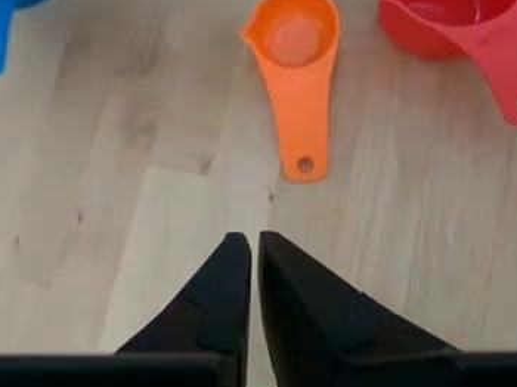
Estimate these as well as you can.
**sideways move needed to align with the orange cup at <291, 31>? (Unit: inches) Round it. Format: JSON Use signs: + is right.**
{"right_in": 2}

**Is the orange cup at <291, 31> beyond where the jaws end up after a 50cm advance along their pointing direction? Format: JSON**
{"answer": false}

